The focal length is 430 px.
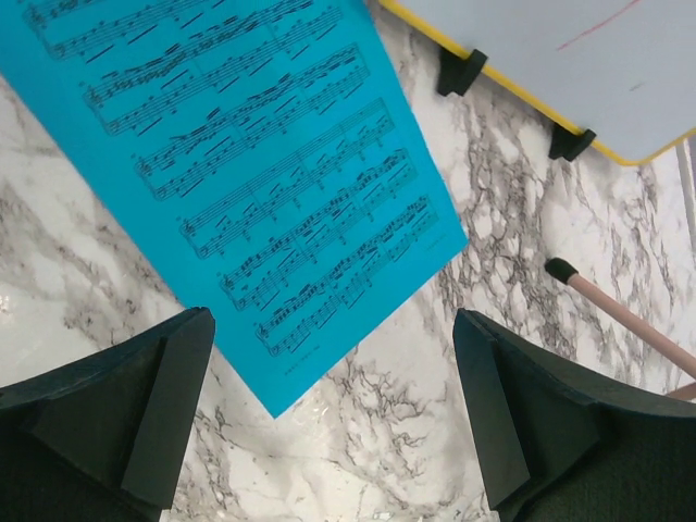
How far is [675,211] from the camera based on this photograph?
550 mm

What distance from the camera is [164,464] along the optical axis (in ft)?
0.364

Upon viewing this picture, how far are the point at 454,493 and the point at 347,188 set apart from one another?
0.293m

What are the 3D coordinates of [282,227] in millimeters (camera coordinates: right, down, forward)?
(-45, -25, 274)

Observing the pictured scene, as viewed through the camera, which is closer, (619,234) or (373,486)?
(373,486)

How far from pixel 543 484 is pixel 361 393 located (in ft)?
0.807

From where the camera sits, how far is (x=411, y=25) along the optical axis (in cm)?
30.7

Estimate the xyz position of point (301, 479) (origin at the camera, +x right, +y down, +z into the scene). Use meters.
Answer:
(-0.036, 0.151, 0.302)

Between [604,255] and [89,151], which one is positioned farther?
[604,255]

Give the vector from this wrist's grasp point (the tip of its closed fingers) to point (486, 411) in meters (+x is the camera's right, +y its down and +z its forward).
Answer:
(0.043, 0.021, -0.034)

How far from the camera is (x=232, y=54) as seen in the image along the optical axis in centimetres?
24.7

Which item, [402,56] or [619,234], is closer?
[402,56]

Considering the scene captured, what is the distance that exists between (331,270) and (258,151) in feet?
0.300

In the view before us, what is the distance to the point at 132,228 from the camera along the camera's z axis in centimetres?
23.0

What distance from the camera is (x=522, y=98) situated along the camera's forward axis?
0.342 meters

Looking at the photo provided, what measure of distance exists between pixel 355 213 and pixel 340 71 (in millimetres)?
95

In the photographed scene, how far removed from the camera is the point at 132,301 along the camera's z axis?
234 millimetres

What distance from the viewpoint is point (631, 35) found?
1.005 ft

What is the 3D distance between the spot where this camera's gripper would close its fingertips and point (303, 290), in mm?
140

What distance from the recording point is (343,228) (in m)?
0.297

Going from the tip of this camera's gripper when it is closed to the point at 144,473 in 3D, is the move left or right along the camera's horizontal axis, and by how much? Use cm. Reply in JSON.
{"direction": "left", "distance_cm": 4.2}

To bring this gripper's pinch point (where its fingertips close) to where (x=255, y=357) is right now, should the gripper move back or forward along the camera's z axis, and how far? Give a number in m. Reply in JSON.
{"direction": "forward", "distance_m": 0.125}

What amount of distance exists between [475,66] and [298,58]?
125 millimetres

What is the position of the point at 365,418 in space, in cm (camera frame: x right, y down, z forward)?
(1.1, 11.6, 32.5)

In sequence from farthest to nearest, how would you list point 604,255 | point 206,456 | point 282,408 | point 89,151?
point 604,255 > point 282,408 > point 206,456 > point 89,151

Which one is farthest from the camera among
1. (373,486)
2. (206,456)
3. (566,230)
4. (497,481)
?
(566,230)

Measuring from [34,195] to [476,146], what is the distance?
1.003 feet
